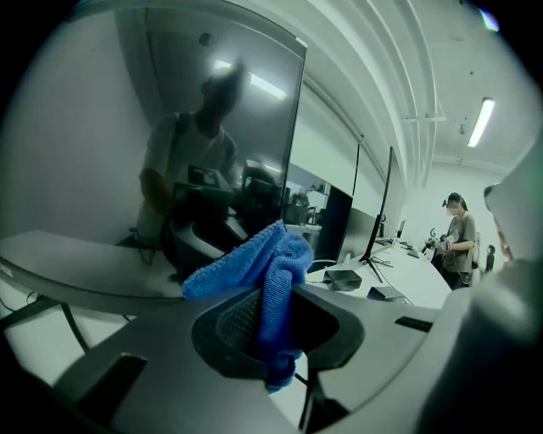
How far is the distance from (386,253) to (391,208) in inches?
74.28

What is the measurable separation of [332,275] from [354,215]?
29.7 centimetres

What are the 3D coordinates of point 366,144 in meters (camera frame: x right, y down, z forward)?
(0.986, -0.779, 1.075)

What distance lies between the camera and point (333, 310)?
6.0 centimetres

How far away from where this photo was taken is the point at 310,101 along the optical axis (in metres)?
0.615

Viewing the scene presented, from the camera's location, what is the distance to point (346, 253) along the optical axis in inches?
20.57

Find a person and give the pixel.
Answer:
[458, 241]

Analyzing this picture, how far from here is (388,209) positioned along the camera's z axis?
6.810 ft

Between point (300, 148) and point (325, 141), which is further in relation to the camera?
point (325, 141)

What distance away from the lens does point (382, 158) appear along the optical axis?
1.247 m

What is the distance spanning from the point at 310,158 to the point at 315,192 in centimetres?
21.1

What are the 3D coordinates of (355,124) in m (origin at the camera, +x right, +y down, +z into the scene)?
(0.732, -0.831, 0.867)

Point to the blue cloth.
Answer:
(270, 279)

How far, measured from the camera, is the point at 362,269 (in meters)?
0.496

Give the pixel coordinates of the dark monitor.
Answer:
(212, 161)

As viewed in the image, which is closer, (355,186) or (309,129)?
(309,129)

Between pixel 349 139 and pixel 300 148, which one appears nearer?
pixel 300 148

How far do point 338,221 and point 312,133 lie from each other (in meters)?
0.707

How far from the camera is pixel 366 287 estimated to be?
1.149 ft

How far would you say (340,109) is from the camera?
2.426 ft
